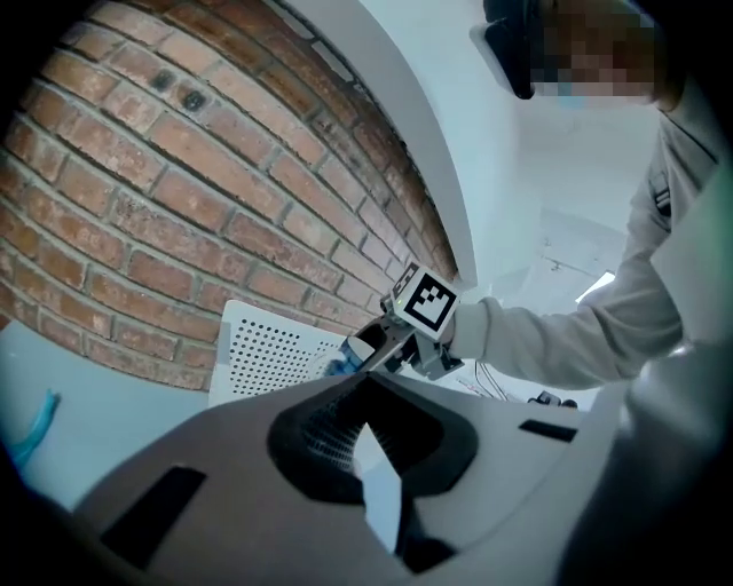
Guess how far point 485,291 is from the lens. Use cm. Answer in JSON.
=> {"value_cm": 76.9}
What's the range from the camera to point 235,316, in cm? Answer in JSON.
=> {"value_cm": 25.2}
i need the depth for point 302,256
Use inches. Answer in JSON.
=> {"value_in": 12.2}
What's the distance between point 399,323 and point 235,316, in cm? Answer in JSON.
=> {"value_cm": 26.6}
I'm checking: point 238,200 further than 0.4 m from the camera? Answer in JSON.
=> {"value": false}
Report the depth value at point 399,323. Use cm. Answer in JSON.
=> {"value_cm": 22.2}
